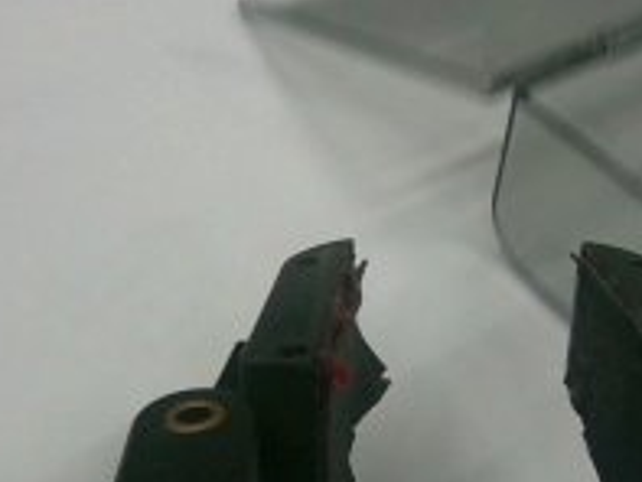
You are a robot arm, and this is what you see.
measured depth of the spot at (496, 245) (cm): 18
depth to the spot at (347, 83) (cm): 22
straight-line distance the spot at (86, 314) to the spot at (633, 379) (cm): 12
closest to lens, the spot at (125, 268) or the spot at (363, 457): spot at (363, 457)
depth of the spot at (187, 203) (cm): 19
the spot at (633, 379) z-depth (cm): 8
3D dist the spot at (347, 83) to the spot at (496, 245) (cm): 8
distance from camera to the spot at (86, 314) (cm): 17
